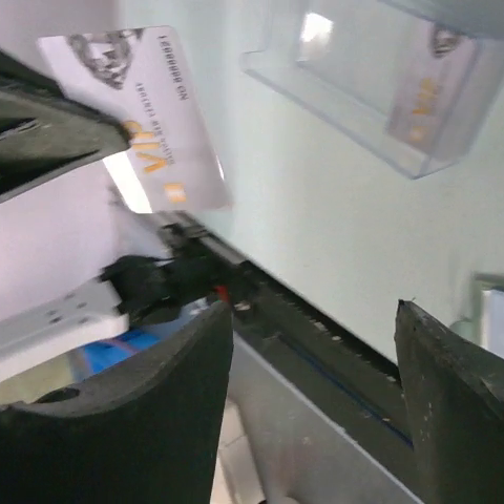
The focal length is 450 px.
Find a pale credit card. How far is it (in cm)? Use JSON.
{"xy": [121, 72], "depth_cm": 17.1}
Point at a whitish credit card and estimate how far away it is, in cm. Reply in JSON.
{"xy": [443, 49], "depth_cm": 30.2}
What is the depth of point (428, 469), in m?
0.100
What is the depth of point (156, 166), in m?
0.198
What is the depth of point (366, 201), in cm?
42.2
